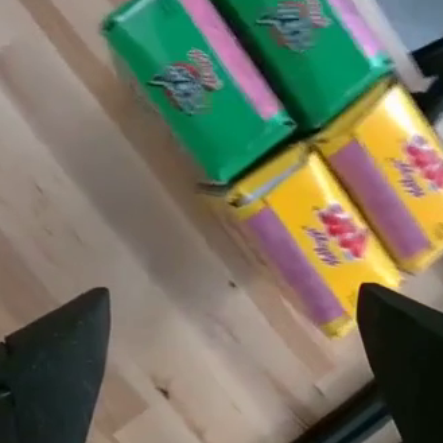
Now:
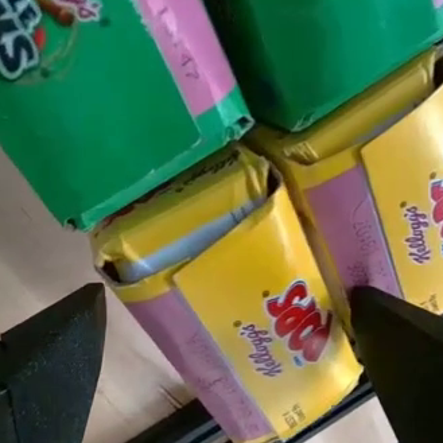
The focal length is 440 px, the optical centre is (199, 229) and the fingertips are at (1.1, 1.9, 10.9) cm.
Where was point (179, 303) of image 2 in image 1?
[270, 214]
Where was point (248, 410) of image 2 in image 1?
[324, 293]
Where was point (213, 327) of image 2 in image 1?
[291, 229]
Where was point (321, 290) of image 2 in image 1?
[356, 215]
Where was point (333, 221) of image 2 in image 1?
[352, 174]
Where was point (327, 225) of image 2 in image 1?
[351, 178]
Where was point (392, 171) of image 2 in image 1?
[376, 140]
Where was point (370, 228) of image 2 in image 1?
[375, 175]
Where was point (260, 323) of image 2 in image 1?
[317, 227]
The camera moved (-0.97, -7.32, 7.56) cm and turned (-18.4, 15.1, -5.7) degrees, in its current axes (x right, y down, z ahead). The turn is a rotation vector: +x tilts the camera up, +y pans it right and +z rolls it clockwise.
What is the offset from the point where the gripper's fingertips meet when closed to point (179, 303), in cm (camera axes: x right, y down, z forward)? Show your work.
In image 1: (270, 214)
Lens distortion: small
Without the rotation = (270, 214) rotated by (18.4, -15.1, 5.7) degrees = (162, 68)
Disparity in y = 68 − 303 = -235 px
Pixels from centre = 68 − 229 = -161 px
Depth = (focal length × move down − pixels from centre × move ahead) ÷ disparity = (440 × (-7.32) − (-161) × 7.56) ÷ (-235) = (-3220.8 − (-1217.16)) ÷ (-235) = -2003.64 ÷ (-235) = 8.5 cm
Right of the camera = (x − centre x) × depth ÷ focal length = (179 − 199) × 8.5 ÷ 440 = -0.4 cm
Down from the camera = (y − centre y) × depth ÷ focal length = (303 − 229) × 8.5 ÷ 440 = 1.4 cm
From the fingertips = (right, down, depth) − fingertips = (-0.4, 1.4, 8.5) − (1.1, 1.9, 10.9) = (-1.5, -0.5, -2.4) cm
Between the fingers? maybe
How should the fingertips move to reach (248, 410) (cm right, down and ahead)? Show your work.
In image 1: (324, 293)
Lens distortion: small
Without the rotation = (324, 293) rotated by (18.4, -15.1, 5.7) degrees = (205, 156)
Disparity in y = 156 − 410 = -254 px
Pixels from centre = 156 − 229 = -73 px
Depth = (focal length × move down − pixels from centre × move ahead) ÷ disparity = (440 × (-7.32) − (-73) × 7.56) ÷ (-254) = (-3220.8 − (-551.88)) ÷ (-254) = -2668.92 ÷ (-254) = 10.5 cm
Right of the camera = (x − centre x) × depth ÷ focal length = (248 − 199) × 10.5 ÷ 440 = 1.2 cm
Down from the camera = (y − centre y) × depth ÷ focal length = (410 − 229) × 10.5 ÷ 440 = 4.3 cm
From the fingertips = (right, down, depth) − fingertips = (1.2, 4.3, 10.5) − (1.1, 1.9, 10.9) = (0.1, 2.4, -0.4) cm
Between the fingers? no
